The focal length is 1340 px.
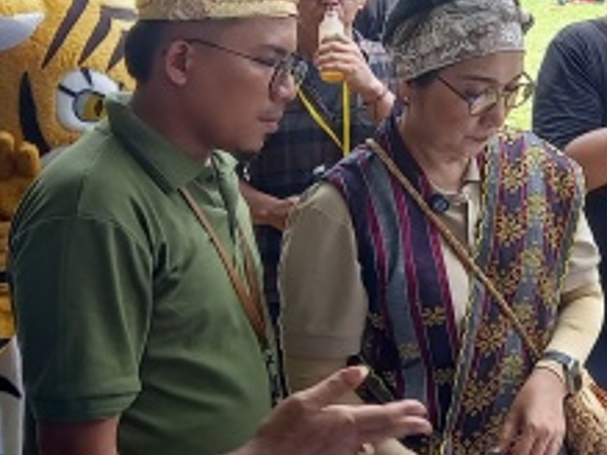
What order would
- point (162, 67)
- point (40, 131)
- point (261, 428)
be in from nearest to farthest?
point (261, 428) → point (162, 67) → point (40, 131)

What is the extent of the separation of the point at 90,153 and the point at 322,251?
1.46ft

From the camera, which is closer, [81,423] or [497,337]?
[81,423]

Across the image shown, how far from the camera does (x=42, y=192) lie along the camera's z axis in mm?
2040

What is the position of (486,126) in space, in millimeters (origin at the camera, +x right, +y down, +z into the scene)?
(325, -179, 2364)

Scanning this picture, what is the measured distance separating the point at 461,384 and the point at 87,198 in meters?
0.74

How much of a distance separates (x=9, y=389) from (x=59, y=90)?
658mm

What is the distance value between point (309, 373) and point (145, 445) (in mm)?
326

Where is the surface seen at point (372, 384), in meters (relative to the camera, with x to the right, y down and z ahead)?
(0.12, 0.27, 2.34)

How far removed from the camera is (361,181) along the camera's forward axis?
2324 millimetres

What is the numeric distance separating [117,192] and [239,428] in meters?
0.44

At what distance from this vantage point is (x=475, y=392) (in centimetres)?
233

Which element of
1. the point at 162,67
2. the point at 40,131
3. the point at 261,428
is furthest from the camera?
the point at 40,131

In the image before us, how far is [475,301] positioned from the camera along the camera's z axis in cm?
231

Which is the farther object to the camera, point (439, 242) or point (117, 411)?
point (439, 242)

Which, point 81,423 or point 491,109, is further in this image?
point 491,109

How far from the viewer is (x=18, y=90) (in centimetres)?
267

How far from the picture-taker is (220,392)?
7.02 feet

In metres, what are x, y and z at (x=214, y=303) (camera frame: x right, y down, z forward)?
(-0.13, 0.12, 2.11)

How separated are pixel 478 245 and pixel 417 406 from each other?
0.52 m

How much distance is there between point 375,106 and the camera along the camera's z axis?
11.8ft

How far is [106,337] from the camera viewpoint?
76.6 inches

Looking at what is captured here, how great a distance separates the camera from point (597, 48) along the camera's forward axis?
316 centimetres
